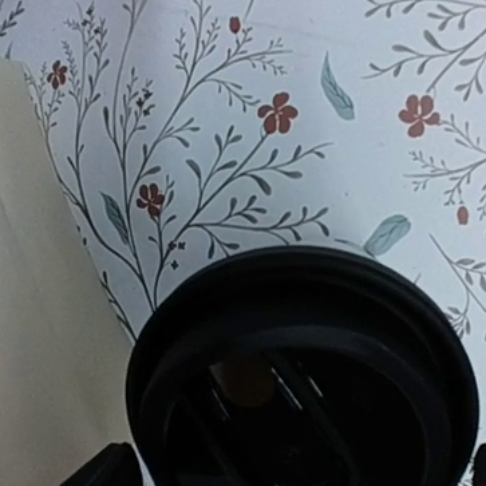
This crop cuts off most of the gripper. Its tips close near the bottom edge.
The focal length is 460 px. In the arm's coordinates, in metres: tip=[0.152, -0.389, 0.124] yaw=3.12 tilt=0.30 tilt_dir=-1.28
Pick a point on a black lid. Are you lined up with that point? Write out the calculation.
Black lid: at (303, 391)
Spot straight below the gripper: (306, 471)
Offset right in the picture: about 0.000 m
Offset up in the picture: about 0.022 m
Picture right, in the arm's axes = (cos(yaw), sin(yaw)) = (cos(3.12), sin(3.12)) = (-1.000, 0.022)
Picture up, in the arm's axes = (-sin(yaw), cos(yaw)) = (-0.022, -1.000)
Move = offset right * picture right + offset up * picture up = 0.000 * (-1.000, 0.022) + 0.022 * (-0.022, -1.000) = (0.000, -0.022) m
Target = tip + move = (0.152, -0.389) + (0.000, -0.022) = (0.152, -0.411) m
Length of the move = sqrt(0.000^2 + (-0.022)^2) = 0.022 m
Lined up (within 0.02 m)? 0.022 >= 0.02, so no
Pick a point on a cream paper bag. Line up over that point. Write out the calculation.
Cream paper bag: at (6, 347)
Spot straight below the gripper: (306, 471)
Offset right in the picture: about -0.115 m
Offset up in the picture: about 0.007 m
Picture right, in the arm's axes = (cos(yaw), sin(yaw)) = (cos(3.12), sin(3.12)) = (-1.000, 0.022)
Picture up, in the arm's axes = (-sin(yaw), cos(yaw)) = (-0.022, -1.000)
Move = offset right * picture right + offset up * picture up = -0.115 * (-1.000, 0.022) + 0.007 * (-0.022, -1.000) = (0.115, -0.010) m
Target = tip + move = (0.152, -0.389) + (0.115, -0.010) = (0.267, -0.399) m
Length of the move = sqrt(0.115^2 + (-0.010)^2) = 0.115 m
Lined up already (within 0.02 m)? 0.115 >= 0.02, so no
